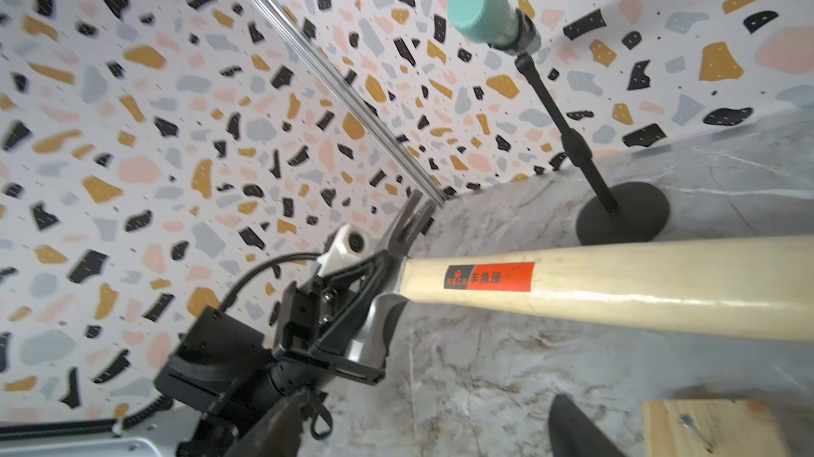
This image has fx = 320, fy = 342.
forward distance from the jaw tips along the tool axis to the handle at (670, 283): 3.0 cm.
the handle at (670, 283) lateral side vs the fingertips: Right.
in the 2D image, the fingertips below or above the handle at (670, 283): Below.
